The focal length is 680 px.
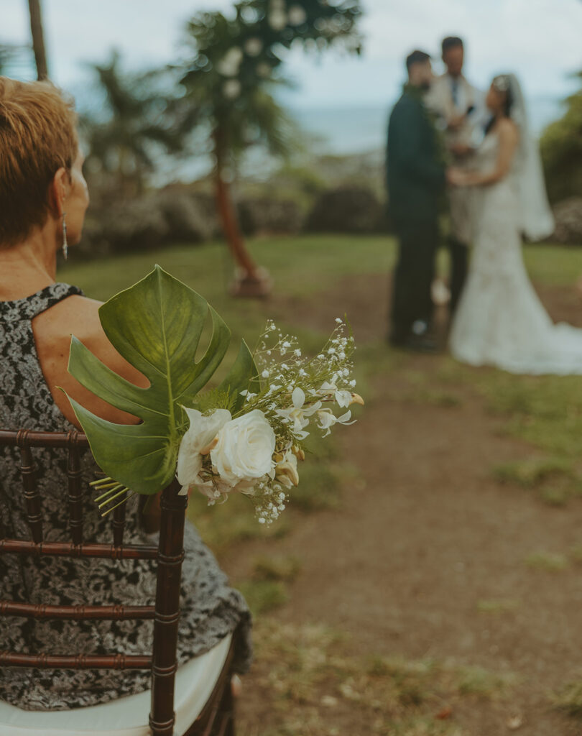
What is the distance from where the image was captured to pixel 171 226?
11.3 metres

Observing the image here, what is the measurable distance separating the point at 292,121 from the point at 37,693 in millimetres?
7350

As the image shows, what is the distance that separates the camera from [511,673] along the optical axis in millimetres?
2346

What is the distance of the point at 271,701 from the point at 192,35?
5.99 m

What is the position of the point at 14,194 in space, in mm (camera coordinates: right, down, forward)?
(-560, -351, 1377)

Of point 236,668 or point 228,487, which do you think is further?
point 236,668

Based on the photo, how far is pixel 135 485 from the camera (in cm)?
103

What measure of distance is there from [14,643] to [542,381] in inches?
180

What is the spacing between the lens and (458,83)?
5.79m

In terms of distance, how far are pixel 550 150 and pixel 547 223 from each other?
21.5 feet

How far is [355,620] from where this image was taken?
268cm

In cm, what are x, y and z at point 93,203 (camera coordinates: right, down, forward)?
(-358, -299, 1236)

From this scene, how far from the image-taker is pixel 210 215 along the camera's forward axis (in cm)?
1208

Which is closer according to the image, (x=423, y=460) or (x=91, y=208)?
(x=423, y=460)

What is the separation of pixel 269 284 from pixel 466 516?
4.84m

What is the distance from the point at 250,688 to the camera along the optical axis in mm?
2322

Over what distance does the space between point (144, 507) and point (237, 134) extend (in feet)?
21.3

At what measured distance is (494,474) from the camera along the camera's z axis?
3.80m

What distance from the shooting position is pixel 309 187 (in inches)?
526

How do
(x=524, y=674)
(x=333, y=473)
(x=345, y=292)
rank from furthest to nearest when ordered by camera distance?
(x=345, y=292), (x=333, y=473), (x=524, y=674)

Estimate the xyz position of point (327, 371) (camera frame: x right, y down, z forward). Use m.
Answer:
(0.06, 0.01, 1.08)

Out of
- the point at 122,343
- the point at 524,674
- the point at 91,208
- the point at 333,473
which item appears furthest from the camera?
the point at 91,208

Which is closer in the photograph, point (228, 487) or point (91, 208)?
point (228, 487)
